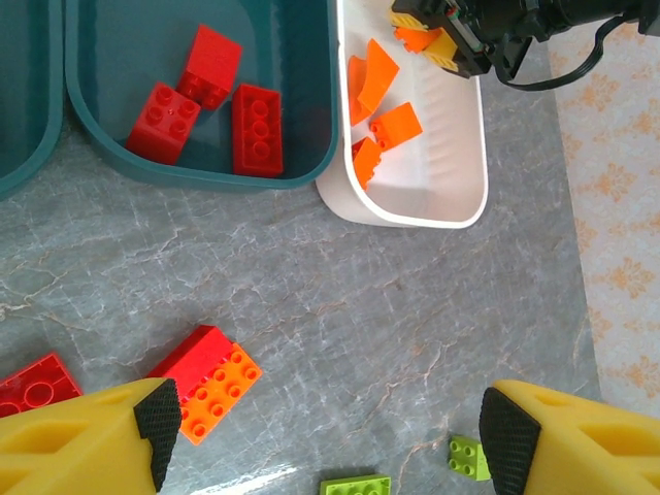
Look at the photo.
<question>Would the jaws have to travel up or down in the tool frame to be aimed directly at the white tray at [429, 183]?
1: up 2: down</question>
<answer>2: down</answer>
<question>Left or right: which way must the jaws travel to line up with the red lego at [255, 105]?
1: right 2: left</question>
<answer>2: left</answer>
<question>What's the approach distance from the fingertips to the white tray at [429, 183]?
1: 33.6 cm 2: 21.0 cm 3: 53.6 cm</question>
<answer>1: 33.6 cm</answer>
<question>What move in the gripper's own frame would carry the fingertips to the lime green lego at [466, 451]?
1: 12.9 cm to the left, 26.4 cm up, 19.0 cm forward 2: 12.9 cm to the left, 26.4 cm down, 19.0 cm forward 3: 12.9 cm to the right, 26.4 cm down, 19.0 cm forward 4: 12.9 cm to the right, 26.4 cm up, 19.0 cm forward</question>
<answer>3: 12.9 cm to the right, 26.4 cm down, 19.0 cm forward</answer>
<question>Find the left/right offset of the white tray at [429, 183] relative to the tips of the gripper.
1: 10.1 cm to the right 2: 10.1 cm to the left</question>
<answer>1: 10.1 cm to the right</answer>
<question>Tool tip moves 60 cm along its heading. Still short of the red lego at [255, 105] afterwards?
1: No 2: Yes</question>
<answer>1: No</answer>
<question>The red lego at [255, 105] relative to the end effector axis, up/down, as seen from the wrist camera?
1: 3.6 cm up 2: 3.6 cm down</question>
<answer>1: 3.6 cm up</answer>
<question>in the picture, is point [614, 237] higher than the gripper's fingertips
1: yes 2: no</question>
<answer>1: yes</answer>
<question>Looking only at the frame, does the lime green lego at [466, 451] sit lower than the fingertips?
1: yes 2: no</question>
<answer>1: yes</answer>
